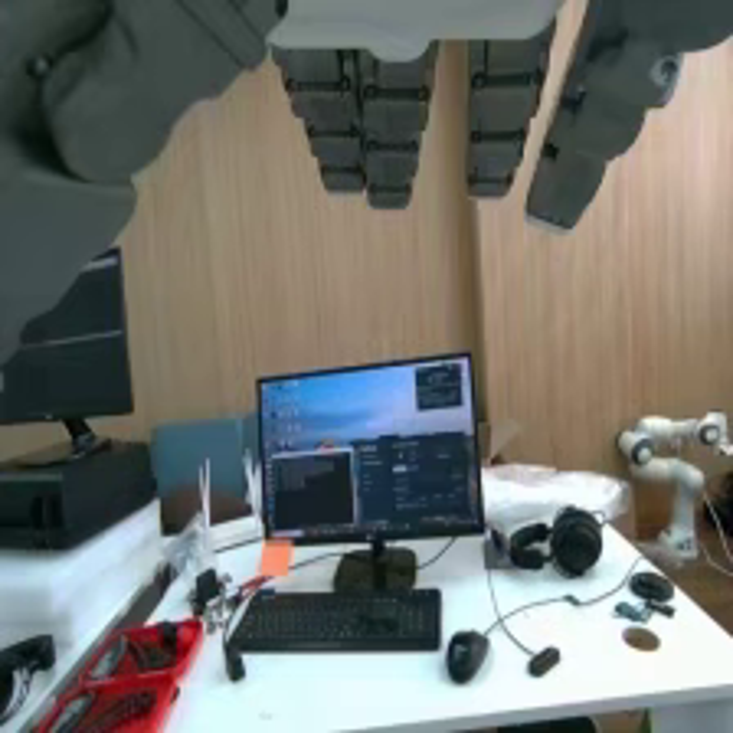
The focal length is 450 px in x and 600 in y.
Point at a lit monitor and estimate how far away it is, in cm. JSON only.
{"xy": [368, 449], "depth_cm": 107.8}
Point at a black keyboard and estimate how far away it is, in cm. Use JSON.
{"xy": [335, 620], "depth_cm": 93.9}
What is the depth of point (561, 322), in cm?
250.7
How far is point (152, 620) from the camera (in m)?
1.044
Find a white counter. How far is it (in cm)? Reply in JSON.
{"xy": [377, 695], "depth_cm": 76.3}
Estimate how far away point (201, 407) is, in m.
2.716
